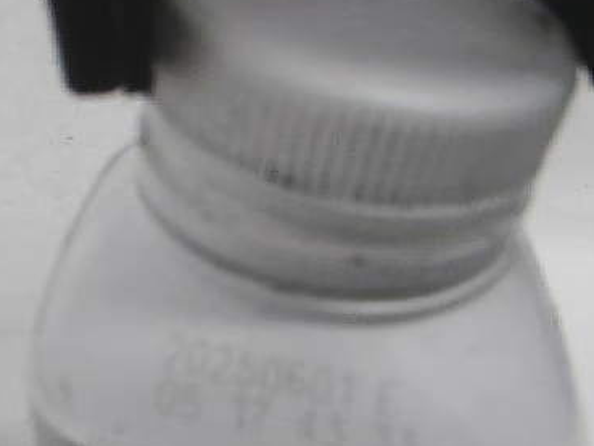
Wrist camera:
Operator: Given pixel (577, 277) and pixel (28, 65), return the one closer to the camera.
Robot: pixel (577, 277)
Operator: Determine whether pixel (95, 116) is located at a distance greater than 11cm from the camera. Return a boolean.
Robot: True
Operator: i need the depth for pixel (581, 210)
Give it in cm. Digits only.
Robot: 25.1
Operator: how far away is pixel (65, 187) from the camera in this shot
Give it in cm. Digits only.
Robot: 23.1
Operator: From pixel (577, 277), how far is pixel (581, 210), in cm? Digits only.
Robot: 3.3
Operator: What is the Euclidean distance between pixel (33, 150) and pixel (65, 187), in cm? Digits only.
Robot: 2.2
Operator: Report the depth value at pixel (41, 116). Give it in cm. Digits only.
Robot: 25.8
